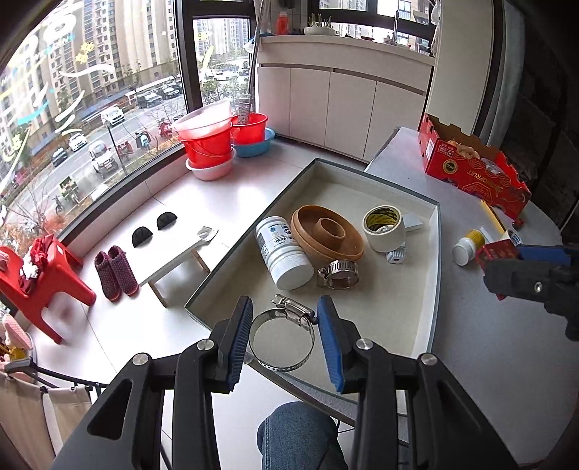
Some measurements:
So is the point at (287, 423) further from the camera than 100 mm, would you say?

Yes.

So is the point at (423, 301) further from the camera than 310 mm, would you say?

No.

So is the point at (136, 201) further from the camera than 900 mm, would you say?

Yes.

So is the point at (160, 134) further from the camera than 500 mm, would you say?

Yes.

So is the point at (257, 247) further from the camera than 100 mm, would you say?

Yes.

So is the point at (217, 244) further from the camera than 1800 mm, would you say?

No.

